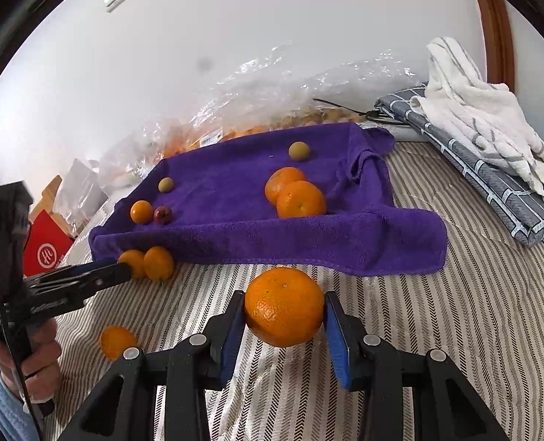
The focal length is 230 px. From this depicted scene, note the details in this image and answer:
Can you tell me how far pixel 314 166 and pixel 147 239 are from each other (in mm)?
204

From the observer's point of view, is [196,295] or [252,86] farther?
[252,86]

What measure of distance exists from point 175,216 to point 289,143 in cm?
18.4

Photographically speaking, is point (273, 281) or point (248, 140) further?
point (248, 140)

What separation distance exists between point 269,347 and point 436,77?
44.2 centimetres

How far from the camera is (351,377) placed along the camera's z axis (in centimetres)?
5.9

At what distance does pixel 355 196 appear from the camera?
0.193 m

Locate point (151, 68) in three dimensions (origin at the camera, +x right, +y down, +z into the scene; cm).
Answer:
(-29.2, -37.0, 39.9)

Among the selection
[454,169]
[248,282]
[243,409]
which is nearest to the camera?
[243,409]

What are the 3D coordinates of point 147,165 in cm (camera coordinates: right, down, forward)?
(-25.9, -11.9, 41.4)

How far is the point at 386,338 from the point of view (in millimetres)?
108

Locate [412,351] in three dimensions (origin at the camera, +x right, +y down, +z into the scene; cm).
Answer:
(8.0, 7.4, 9.6)

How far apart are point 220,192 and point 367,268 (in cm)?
20.2

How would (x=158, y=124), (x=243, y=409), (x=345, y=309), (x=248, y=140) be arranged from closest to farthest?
(x=243, y=409), (x=345, y=309), (x=248, y=140), (x=158, y=124)

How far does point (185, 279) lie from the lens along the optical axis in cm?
19.0

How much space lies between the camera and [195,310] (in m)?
0.162

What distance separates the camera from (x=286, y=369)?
0.112 metres

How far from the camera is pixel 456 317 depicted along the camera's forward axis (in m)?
0.098

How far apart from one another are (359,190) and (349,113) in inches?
9.18

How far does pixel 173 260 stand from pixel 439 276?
22.9 centimetres

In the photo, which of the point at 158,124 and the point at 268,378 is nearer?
the point at 268,378

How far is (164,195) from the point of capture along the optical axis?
1.094 feet

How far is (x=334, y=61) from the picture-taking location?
0.325m
